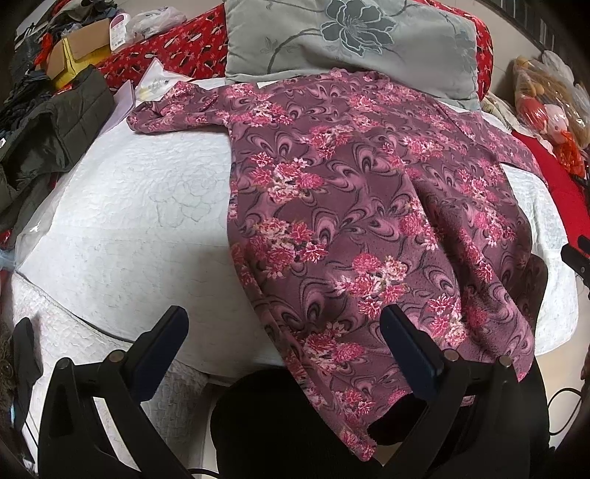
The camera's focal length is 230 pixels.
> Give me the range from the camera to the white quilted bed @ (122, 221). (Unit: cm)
20.9 centimetres
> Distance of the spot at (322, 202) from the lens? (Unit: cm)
18.8 centimetres
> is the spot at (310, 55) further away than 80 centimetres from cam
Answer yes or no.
no
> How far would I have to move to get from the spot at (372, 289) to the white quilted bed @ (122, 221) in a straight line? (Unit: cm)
26.1 centimetres
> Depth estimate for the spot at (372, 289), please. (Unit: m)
0.150 metres
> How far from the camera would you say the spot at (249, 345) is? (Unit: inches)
6.3 inches
